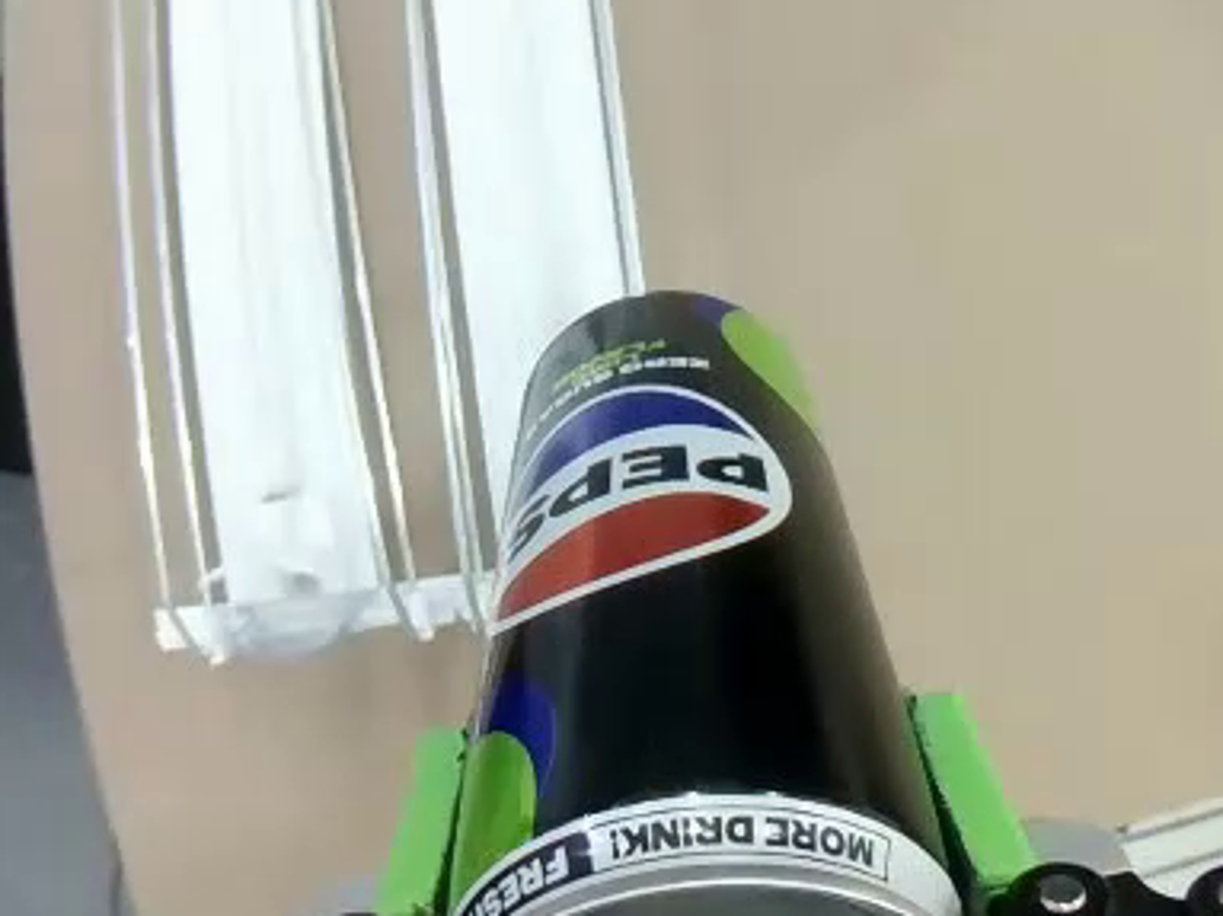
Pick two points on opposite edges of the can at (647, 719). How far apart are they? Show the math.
Actual size ~ 4.8 cm
Edges: (477, 719), (908, 719)
Apparent size = 908 - 477 = 431 px
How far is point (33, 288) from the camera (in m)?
0.458
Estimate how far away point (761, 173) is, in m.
0.479
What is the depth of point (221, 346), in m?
0.458
